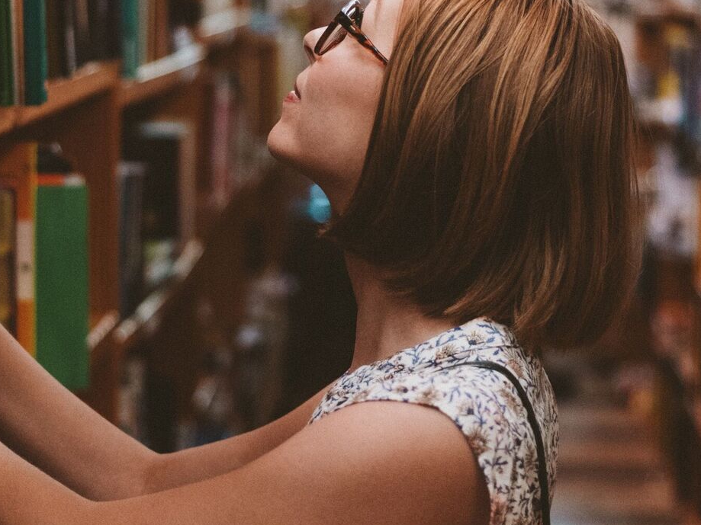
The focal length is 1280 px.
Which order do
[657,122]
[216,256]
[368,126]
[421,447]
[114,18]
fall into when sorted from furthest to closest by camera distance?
[657,122], [216,256], [114,18], [368,126], [421,447]

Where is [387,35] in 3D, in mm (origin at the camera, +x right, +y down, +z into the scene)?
(32, -199, 1120)

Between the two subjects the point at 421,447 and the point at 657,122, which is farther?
the point at 657,122

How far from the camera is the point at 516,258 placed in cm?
113

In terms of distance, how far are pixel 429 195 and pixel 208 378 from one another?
2.57 metres

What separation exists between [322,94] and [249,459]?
390mm

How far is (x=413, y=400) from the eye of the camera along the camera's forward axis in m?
0.96

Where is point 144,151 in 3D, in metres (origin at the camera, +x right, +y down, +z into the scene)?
(-0.44, -0.24, 2.74)

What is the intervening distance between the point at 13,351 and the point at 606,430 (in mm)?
4414

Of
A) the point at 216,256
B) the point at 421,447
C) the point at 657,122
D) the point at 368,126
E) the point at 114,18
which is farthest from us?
the point at 657,122

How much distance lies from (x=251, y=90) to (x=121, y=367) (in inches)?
85.8

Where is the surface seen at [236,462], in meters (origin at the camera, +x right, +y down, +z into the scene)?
(-0.12, 0.20, 1.30)

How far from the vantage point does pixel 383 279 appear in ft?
3.79

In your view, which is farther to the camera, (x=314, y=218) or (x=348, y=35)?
(x=314, y=218)

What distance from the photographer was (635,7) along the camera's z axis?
5872 millimetres

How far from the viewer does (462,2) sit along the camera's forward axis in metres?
1.07

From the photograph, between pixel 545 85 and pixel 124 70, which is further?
pixel 124 70

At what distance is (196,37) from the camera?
121 inches

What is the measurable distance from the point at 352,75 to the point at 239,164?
9.61ft

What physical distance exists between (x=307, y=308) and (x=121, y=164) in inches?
53.5

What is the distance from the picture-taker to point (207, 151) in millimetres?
3439

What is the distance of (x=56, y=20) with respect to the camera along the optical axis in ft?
5.28

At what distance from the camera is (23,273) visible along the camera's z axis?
1.55 metres
